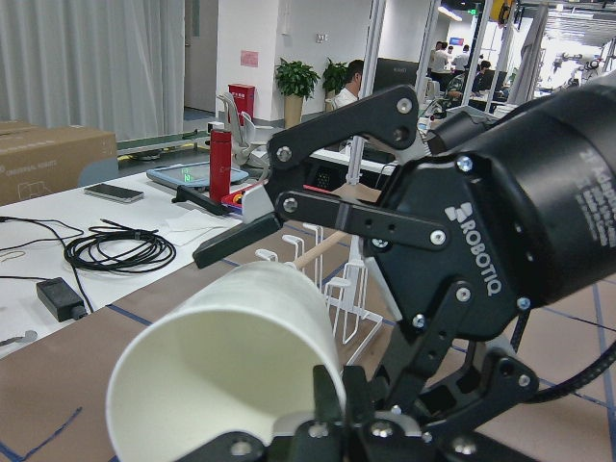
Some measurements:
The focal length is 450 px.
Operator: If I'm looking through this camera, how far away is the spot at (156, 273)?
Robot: 0.958 m
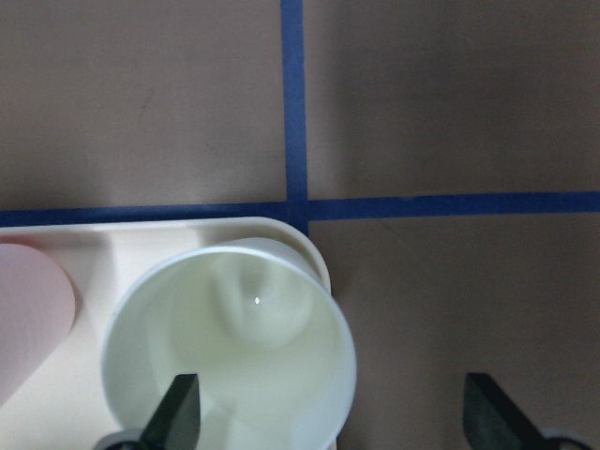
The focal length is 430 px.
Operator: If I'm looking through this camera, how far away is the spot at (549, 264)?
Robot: 0.205 m
